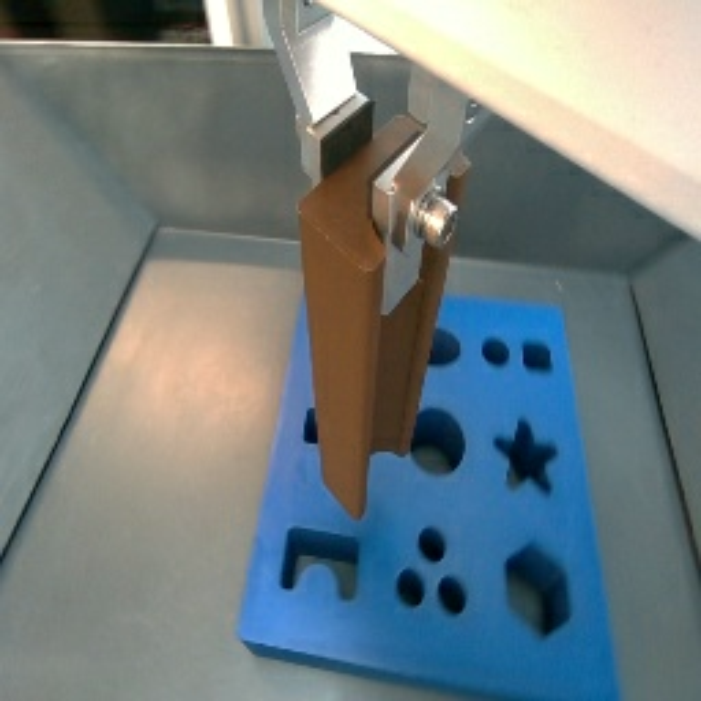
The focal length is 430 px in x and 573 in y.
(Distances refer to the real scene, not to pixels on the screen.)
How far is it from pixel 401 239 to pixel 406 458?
0.220 meters

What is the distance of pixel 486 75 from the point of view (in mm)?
74

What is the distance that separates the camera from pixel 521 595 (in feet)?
1.017

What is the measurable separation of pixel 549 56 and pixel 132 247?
1.660ft

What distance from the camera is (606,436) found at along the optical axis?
0.372 m

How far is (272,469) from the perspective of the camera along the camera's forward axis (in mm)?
319

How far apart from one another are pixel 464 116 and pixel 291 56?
4.5 centimetres

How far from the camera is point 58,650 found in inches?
12.37

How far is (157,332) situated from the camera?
1.465ft

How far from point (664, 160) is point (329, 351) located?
0.336ft

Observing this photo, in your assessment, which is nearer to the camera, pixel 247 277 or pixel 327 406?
pixel 327 406

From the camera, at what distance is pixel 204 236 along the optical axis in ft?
1.676

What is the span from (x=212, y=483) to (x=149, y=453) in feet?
0.215

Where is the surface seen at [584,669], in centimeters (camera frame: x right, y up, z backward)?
(14.4, -14.3, -25.1)

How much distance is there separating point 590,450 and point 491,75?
14.29 inches

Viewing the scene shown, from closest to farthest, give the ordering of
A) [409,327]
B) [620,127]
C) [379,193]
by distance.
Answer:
[620,127] → [379,193] → [409,327]

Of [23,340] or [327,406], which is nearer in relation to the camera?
[327,406]

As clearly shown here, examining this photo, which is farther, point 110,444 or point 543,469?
point 110,444

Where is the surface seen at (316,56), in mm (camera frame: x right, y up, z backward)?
(-7, 58, -112)

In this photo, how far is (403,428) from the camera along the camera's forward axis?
21.2 centimetres

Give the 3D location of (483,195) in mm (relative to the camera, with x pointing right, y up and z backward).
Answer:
(144, 119, -437)

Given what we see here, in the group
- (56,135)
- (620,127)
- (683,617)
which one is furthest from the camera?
(56,135)

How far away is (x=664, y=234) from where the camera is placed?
416 mm
